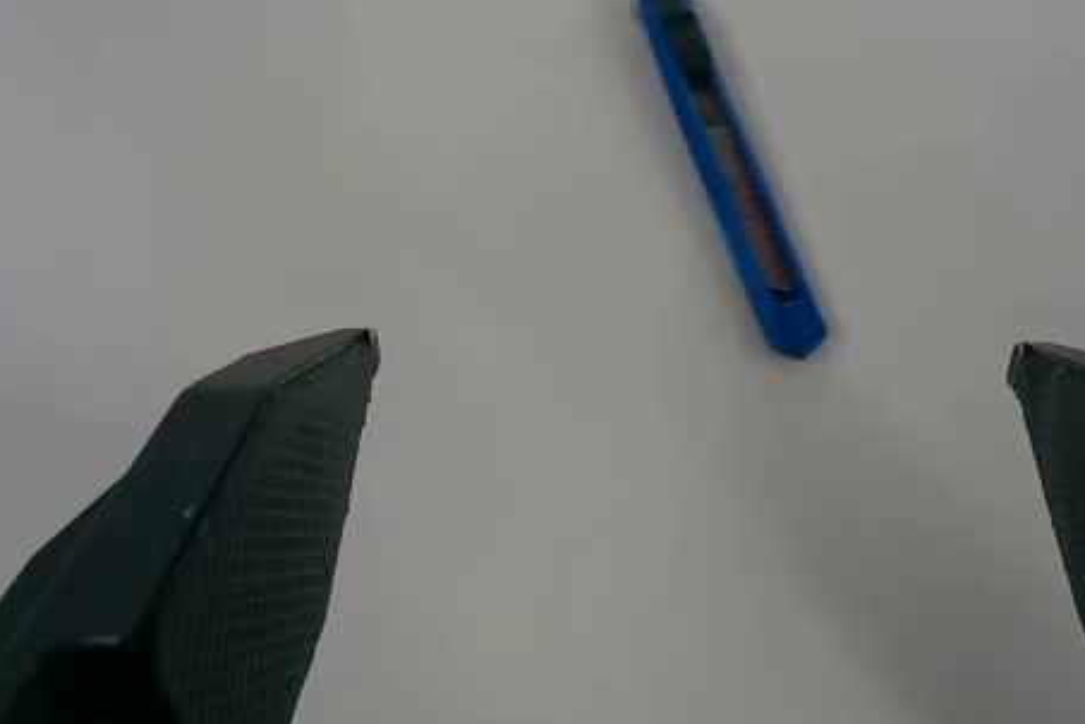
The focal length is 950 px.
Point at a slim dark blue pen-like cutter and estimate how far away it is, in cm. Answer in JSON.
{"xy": [765, 257], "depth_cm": 18.6}
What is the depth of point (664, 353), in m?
0.174
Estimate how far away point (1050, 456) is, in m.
0.096
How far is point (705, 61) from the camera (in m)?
0.216
